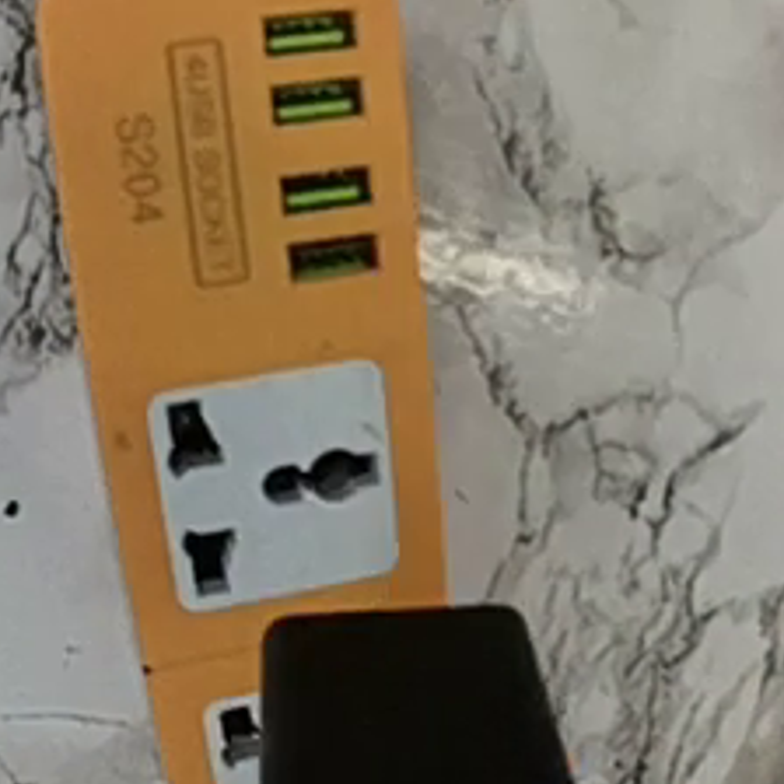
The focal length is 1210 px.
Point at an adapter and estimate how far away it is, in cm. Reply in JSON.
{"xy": [222, 68], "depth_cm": 15.4}
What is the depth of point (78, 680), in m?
0.205
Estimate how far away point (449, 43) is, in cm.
19.5
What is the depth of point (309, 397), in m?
0.171
